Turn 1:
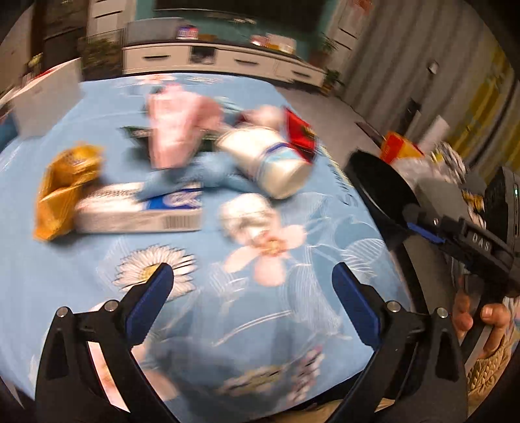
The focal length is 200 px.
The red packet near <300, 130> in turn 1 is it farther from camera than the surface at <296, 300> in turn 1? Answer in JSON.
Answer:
{"estimate": true}
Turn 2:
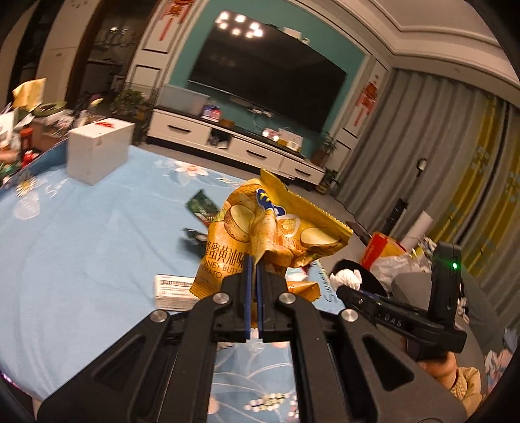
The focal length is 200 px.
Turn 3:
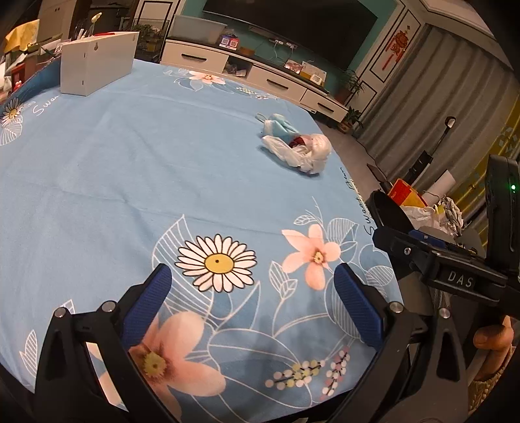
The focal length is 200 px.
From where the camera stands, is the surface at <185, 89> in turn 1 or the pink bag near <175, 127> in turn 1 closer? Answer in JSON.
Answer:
{"estimate": "pink bag near <175, 127> in turn 1"}
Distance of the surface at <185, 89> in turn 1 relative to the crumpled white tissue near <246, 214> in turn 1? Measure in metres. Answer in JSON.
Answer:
{"estimate_m": 0.378}
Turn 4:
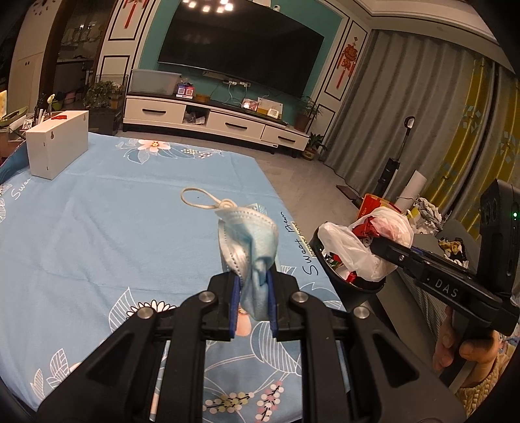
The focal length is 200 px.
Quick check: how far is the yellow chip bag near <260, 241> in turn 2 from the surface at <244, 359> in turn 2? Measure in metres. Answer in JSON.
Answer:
{"estimate_m": 0.211}
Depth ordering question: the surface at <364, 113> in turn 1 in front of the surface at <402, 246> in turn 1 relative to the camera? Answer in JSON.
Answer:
{"estimate": false}
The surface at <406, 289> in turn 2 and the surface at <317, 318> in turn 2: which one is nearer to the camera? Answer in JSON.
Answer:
{"estimate": "surface at <317, 318> in turn 2"}
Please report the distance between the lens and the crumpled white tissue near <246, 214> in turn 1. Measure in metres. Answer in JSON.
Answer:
{"estimate_m": 0.215}
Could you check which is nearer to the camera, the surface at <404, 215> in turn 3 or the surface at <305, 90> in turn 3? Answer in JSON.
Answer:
{"estimate": "surface at <404, 215> in turn 3"}
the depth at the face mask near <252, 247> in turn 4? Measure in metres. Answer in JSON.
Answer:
{"estimate_m": 0.098}
